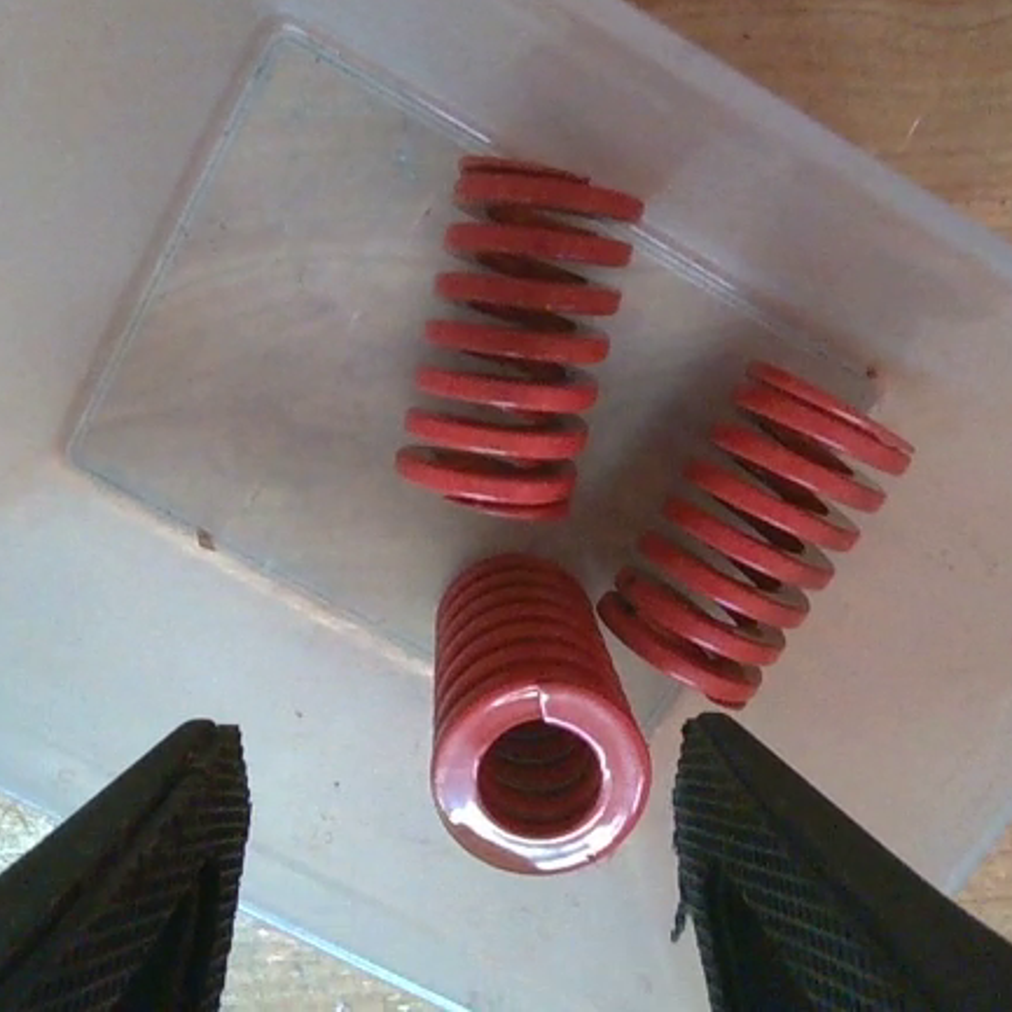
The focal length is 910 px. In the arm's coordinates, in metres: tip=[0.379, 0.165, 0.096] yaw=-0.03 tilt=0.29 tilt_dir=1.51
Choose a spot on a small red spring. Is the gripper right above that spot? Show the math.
Small red spring: pixel (739, 562)
Going straight down, the gripper lands at: (465, 575)
Gap right in the picture ≈ 0.044 m
Gap up in the picture ≈ 0.005 m
Picture right, in the arm's axes = (cos(yaw), sin(yaw)) = (cos(-0.03), sin(-0.03)) = (1.000, -0.030)
Picture up, in the arm's axes = (-sin(yaw), cos(yaw)) = (0.030, 1.000)
Move = gap right * picture right + gap up * picture up = 0.044 * (1.000, -0.030) + 0.005 * (0.030, 1.000) = (0.044, 0.004) m
Goal = tip + move = (0.379, 0.165) + (0.044, 0.004) = (0.423, 0.169) m
Length of the move = sqrt(0.044^2 + 0.004^2) = 0.044 m
Lined up (within 0.02 m)? 0.044 >= 0.02, so no
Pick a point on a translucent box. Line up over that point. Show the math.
Translucent box: pixel (71, 498)
Going straight down, the gripper lands at: (465, 575)
Gap right in the picture ≈ -0.074 m
Gap up in the picture ≈ 0.010 m
Picture right, in the arm's axes = (cos(yaw), sin(yaw)) = (cos(-0.03), sin(-0.03)) = (1.000, -0.030)
Picture up, in the arm's axes = (-sin(yaw), cos(yaw)) = (0.030, 1.000)
Move = gap right * picture right + gap up * picture up = -0.074 * (1.000, -0.030) + 0.010 * (0.030, 1.000) = (-0.074, 0.012) m
Goal = tip + move = (0.379, 0.165) + (-0.074, 0.012) = (0.305, 0.177) m
Length of the move = sqrt((-0.074)^2 + 0.012^2) = 0.075 m
Lined up before the move (within 0.02 m)? 0.075 >= 0.02, so no
